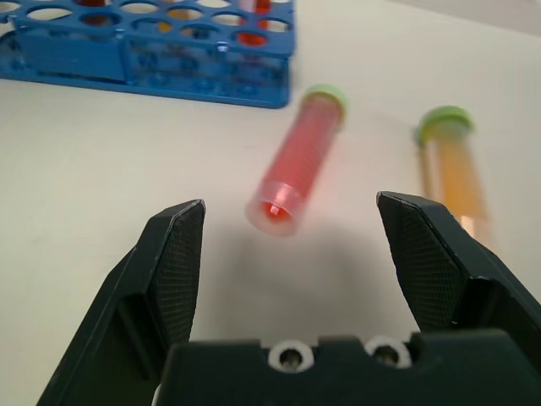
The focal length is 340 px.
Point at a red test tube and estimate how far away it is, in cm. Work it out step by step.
Position in the image: (275, 211)
Edge pixels: (279, 149), (319, 169)
Span in pixels = √((319 - 279)² + (169 - 149)²) = 45 px
Actual span ≈ 2.6 cm
Distance = focal length · actual span / span in pixels = 340 · 2.6 / 45 = 19.6 cm
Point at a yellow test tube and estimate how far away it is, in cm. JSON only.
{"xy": [451, 183], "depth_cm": 19.2}
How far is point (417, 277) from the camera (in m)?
0.079
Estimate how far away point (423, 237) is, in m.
0.074
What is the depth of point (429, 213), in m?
0.076
